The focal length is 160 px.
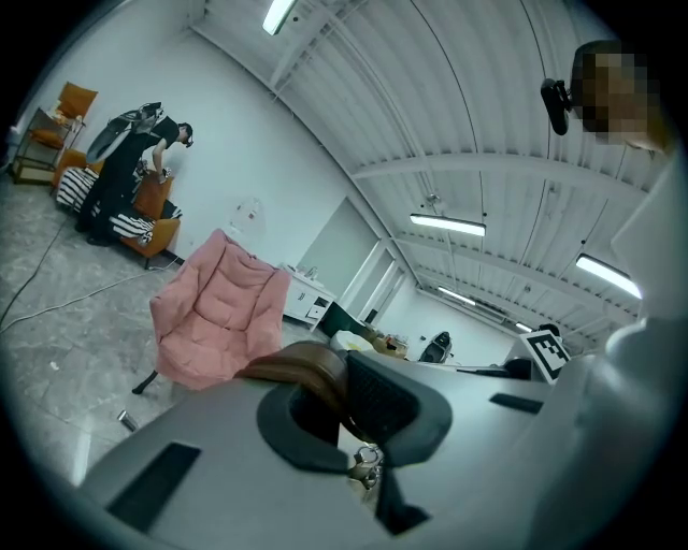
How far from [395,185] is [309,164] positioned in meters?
1.422

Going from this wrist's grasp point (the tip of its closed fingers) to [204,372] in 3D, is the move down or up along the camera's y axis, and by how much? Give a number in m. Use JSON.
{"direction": "down", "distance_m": 0.338}

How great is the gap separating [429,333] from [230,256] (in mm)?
5312

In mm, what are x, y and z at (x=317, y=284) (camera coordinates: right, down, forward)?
(-488, 200, 2949)

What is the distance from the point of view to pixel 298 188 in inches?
89.23

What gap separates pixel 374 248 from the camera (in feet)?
12.829

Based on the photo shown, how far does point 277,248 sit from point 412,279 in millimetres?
4081

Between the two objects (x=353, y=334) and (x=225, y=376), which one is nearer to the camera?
(x=225, y=376)

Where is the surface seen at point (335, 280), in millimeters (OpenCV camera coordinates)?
(-176, 162, 3427)

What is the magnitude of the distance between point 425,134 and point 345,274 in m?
2.839

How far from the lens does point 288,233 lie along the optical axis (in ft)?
7.911

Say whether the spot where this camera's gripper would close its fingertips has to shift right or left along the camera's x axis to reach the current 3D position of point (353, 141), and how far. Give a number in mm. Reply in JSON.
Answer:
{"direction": "right", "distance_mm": 125}

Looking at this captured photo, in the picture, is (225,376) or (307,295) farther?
(307,295)

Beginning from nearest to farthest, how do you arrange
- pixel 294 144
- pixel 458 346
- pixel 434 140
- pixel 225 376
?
pixel 225 376
pixel 434 140
pixel 294 144
pixel 458 346

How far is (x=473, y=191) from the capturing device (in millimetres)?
1581

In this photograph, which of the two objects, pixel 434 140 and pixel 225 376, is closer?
pixel 225 376

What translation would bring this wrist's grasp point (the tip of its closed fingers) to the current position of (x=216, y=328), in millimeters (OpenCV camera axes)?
(-727, 257, 641)

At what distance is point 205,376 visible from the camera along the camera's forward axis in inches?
18.02

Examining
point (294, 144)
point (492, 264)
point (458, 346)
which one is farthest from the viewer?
point (458, 346)

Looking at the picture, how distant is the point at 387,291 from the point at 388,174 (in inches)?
124.73

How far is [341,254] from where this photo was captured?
3277 mm

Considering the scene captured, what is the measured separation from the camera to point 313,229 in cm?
266.4

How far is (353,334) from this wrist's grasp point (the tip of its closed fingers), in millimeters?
3114

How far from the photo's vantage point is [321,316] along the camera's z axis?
279.6 cm

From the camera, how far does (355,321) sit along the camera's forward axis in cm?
311.2

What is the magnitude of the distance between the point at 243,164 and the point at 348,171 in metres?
1.637

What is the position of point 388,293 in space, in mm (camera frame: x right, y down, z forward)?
(1306, 605, 4653)
